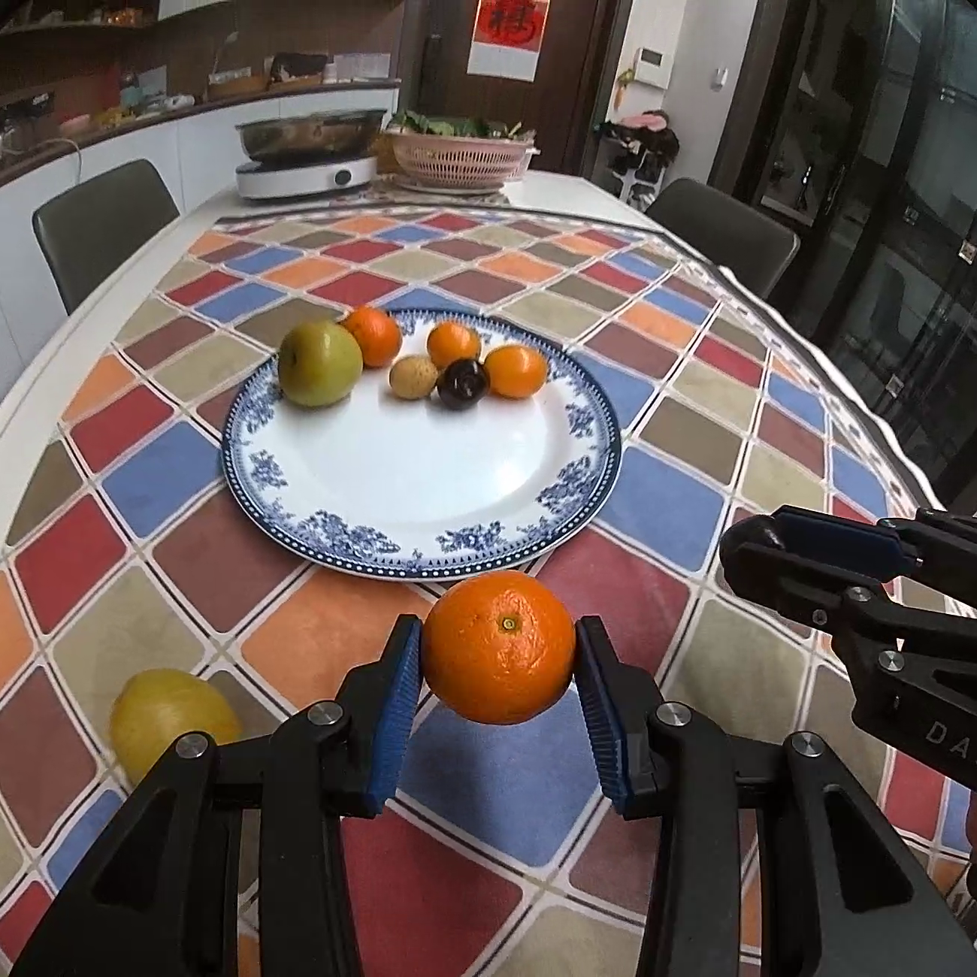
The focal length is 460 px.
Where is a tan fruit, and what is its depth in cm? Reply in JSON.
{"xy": [413, 375], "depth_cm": 24.5}
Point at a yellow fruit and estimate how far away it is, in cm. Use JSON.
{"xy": [165, 717], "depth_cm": 9.8}
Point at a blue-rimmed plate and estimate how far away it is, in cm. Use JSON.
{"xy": [421, 561], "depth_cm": 18.2}
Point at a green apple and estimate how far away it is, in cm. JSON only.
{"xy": [320, 363], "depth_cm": 21.7}
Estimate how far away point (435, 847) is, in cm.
12.4
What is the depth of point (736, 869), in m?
0.04
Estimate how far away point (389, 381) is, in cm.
24.7
